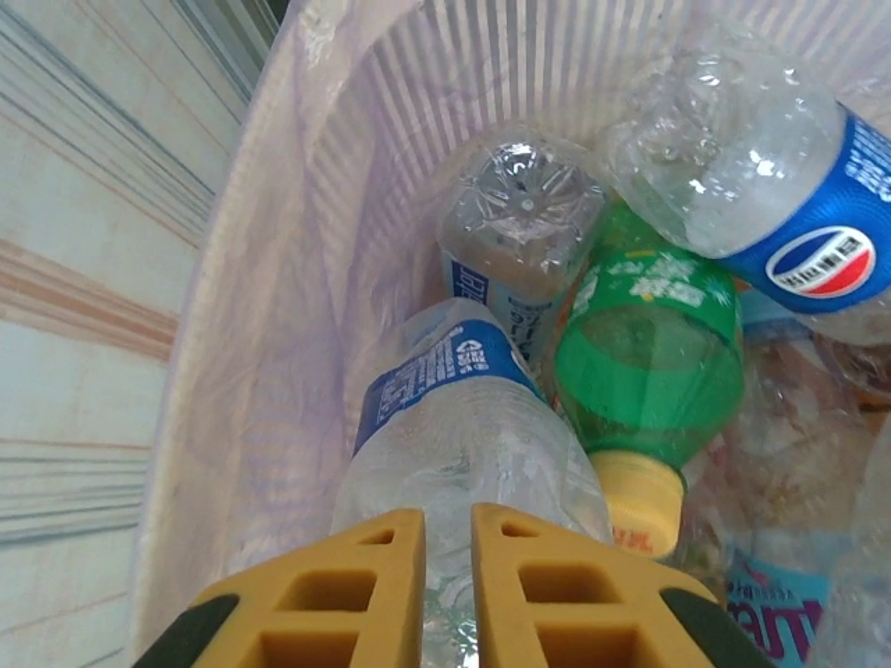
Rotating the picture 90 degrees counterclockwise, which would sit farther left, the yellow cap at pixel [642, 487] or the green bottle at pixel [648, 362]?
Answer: The green bottle
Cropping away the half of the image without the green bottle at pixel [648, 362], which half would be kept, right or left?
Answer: Right
